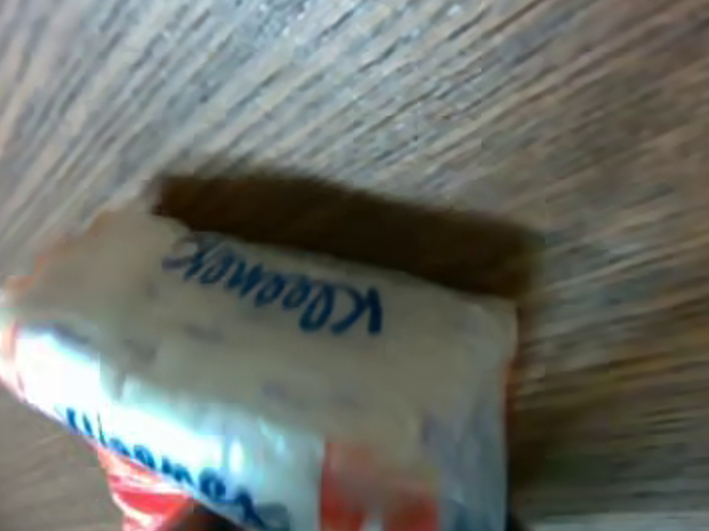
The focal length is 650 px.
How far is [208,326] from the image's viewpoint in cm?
6.8

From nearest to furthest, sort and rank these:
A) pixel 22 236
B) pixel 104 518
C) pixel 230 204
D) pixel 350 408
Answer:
pixel 350 408 → pixel 230 204 → pixel 22 236 → pixel 104 518

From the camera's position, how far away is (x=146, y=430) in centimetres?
6.7

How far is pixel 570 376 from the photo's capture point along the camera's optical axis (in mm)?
73

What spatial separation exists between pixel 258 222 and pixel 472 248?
0.028 meters

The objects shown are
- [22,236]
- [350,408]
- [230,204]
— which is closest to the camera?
[350,408]

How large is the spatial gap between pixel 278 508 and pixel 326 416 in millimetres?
10

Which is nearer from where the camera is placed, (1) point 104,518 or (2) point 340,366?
(2) point 340,366

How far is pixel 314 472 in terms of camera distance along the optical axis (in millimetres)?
60

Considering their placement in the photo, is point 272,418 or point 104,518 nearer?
point 272,418

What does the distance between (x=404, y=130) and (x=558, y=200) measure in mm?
16

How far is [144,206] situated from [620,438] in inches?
2.70

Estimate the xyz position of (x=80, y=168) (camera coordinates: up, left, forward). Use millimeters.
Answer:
(14, 39, 93)

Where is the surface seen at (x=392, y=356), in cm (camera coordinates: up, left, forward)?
(-0.9, -0.4, 6.4)

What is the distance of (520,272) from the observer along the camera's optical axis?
0.068 metres

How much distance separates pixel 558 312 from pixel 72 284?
5.5 centimetres

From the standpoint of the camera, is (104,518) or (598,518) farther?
(104,518)

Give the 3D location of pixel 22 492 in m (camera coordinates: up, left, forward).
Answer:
(-0.080, 0.117, 0.224)

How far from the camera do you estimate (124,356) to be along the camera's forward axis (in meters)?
0.068

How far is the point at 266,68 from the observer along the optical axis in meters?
0.067

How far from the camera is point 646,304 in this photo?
6.3 cm

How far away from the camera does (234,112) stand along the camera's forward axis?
0.238 ft
